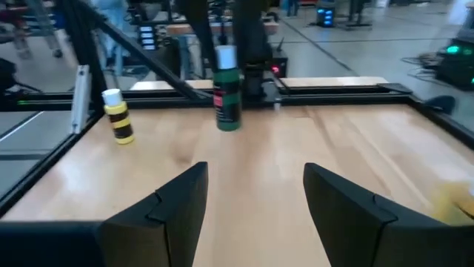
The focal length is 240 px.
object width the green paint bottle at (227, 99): 3 centimeters
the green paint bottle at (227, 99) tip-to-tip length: 10 centimeters
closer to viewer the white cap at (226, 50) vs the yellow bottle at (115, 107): The white cap
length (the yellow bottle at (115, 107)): 10 centimeters
